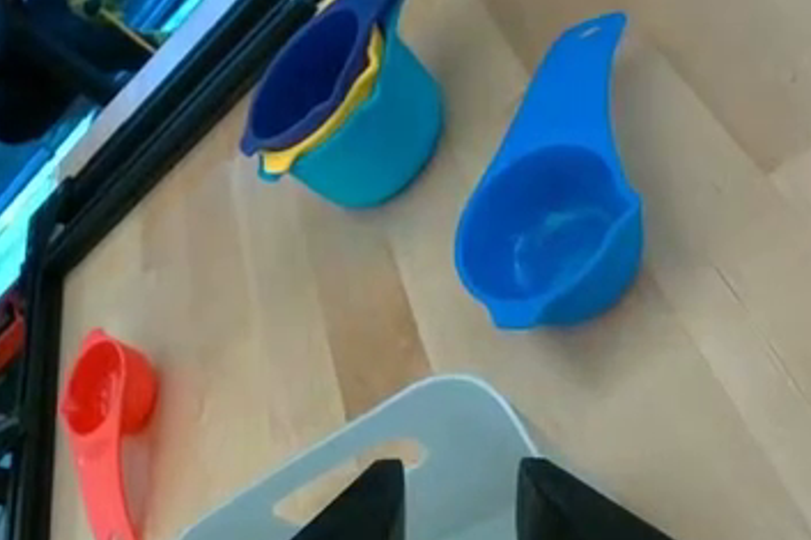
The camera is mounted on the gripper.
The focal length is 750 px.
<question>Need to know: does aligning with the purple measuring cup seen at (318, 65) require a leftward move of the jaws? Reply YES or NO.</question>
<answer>YES.</answer>
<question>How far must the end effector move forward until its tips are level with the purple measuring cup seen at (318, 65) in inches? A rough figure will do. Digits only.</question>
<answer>12</answer>
